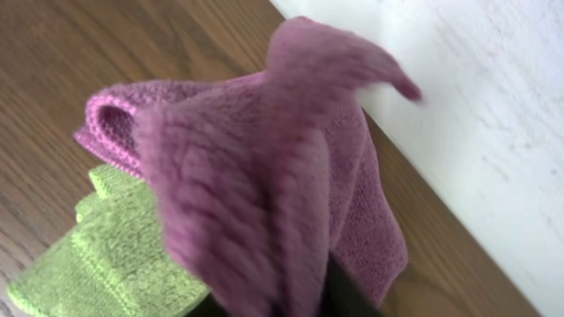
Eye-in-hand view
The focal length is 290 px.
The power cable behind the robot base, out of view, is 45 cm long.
<question>As seen in the photo, which lies farther from the camera: the folded yellow-green cloth at pixel 105,255 or pixel 458,47? Reply in plain English.</question>
<answer>In terms of distance to the camera, between the folded yellow-green cloth at pixel 105,255 and pixel 458,47 the larger belongs to pixel 458,47.</answer>
<question>What is the depth value of pixel 151,58 in m? Reply in plain English.</question>
<answer>Pixel 151,58 lies at roughly 0.227 m from the camera.</answer>
<question>What's the distance to the point at pixel 466,105 from the camera position in m? Reply in plain English.</question>
<answer>The point at pixel 466,105 is at a depth of 0.242 m.</answer>
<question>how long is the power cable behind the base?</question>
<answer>The power cable is 45 cm long.</answer>
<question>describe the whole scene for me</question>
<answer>A bunched-up pinkish-purple cloth fills the middle of the view, blurry where it is closest to the camera. A yellow-green cloth lies under it at the lower left, on a dark brown wood-look surface. A plain white surface takes up the upper right.</answer>
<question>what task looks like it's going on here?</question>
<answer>Picking up or handling cloths</answer>
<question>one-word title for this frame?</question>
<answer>Cloths</answer>
